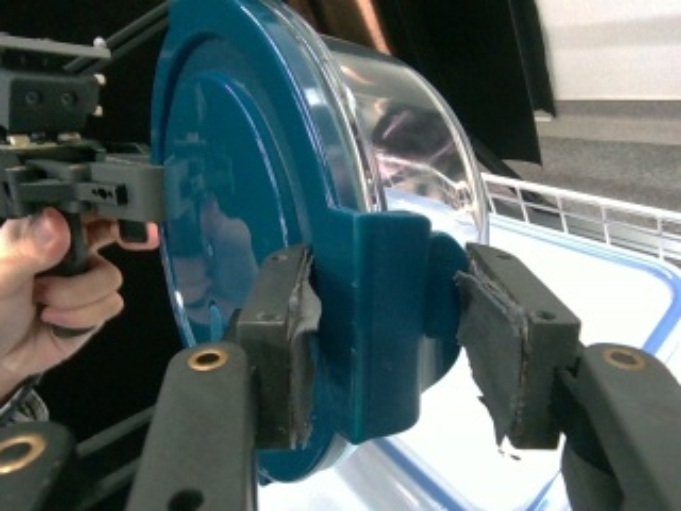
Point to the lid, then give the depth in cm. Format: JSON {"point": [239, 182], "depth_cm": 17}
